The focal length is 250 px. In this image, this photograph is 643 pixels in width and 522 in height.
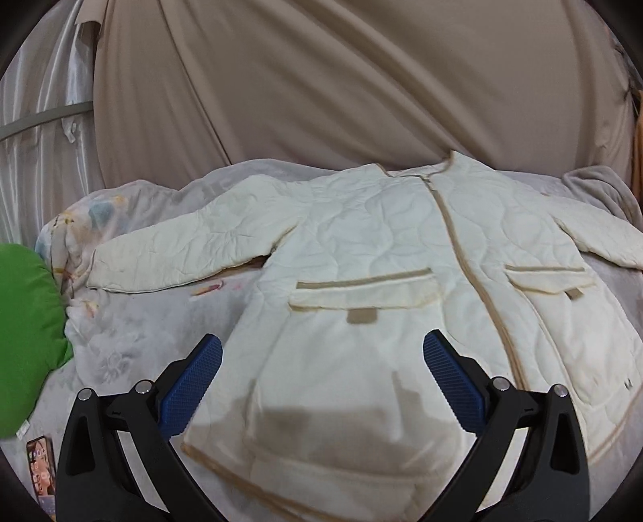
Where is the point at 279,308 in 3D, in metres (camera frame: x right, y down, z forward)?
(-0.043, 0.050, 0.252)

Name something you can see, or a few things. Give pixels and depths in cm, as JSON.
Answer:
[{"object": "bed", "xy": [140, 341], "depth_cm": 25.1}]

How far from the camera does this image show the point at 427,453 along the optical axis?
0.379 ft

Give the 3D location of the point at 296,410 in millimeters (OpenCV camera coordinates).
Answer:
(-17, 109, 158)

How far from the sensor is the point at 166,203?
0.56 metres

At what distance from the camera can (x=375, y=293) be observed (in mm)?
255

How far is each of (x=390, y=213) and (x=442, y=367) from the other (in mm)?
306

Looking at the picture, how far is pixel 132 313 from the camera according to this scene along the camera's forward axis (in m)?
0.30

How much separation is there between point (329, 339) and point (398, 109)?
18.55 inches

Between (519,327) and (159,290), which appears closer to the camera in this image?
(519,327)

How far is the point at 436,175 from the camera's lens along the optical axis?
44.3 cm

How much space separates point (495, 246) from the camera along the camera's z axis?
0.902 ft

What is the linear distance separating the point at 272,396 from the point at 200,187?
0.54m

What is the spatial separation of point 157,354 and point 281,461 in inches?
7.83

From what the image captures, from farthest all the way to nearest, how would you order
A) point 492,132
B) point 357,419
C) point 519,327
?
1. point 492,132
2. point 519,327
3. point 357,419

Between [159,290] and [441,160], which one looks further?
[441,160]

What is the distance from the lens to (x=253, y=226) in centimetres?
36.8

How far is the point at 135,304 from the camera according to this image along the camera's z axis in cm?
32.1
